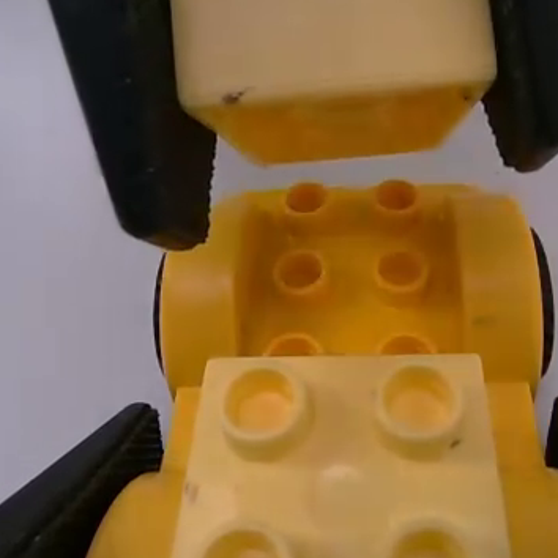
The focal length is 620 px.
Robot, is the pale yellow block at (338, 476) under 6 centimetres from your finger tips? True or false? True.
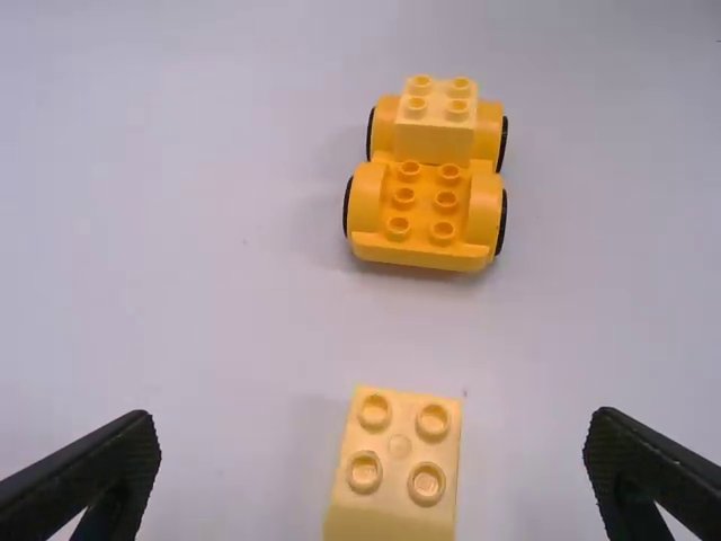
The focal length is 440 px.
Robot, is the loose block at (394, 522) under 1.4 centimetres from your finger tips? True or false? False.
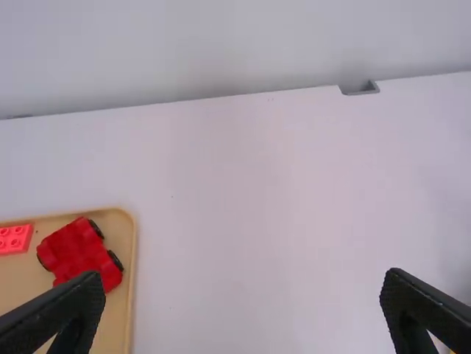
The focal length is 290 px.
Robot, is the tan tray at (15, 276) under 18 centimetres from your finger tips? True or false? False.
